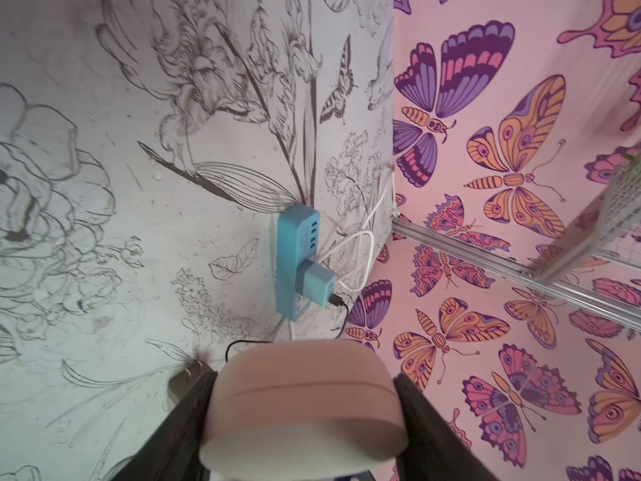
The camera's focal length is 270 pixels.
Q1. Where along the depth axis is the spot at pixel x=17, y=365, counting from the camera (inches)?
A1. 5.8

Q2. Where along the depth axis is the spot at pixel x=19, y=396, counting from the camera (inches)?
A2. 6.0

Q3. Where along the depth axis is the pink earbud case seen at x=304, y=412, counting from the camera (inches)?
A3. 2.7

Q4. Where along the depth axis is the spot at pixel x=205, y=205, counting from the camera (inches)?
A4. 8.7

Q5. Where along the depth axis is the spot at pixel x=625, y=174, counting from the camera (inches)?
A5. 17.4

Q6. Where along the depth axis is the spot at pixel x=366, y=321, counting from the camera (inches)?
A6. 32.3

